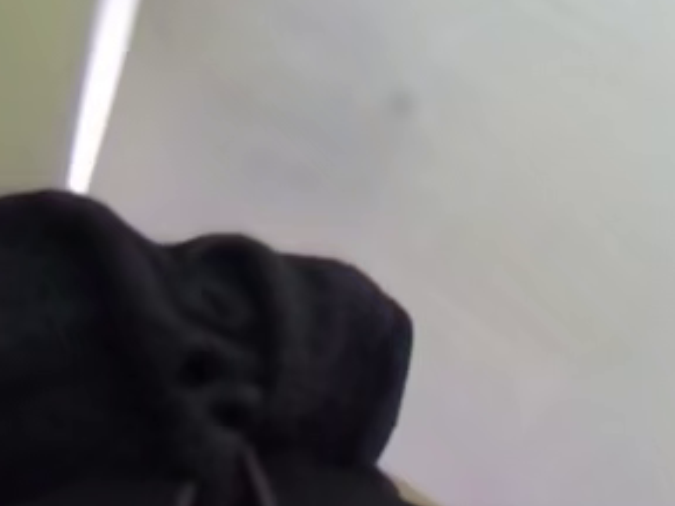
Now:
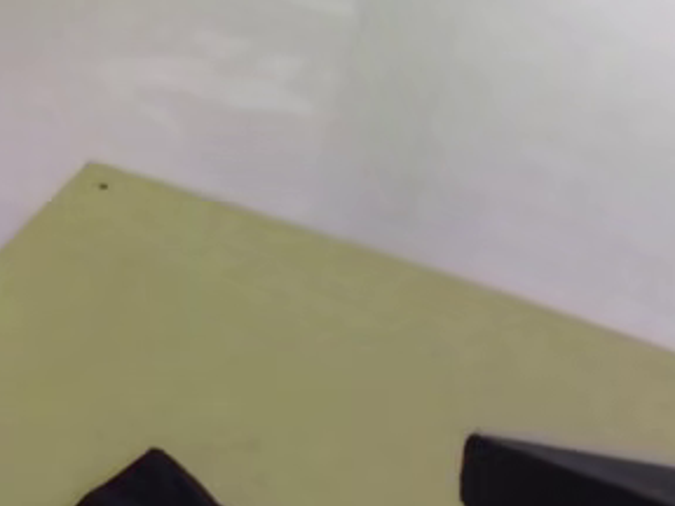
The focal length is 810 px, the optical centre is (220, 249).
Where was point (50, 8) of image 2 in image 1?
[356, 238]
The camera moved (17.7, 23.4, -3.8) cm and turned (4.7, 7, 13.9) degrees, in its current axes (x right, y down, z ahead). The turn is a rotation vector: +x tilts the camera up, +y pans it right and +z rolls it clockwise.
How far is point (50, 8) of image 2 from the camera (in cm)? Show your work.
Same point in image 1: (356, 238)
Lens distortion: too large to triangulate
Depth ~ 66.4 cm
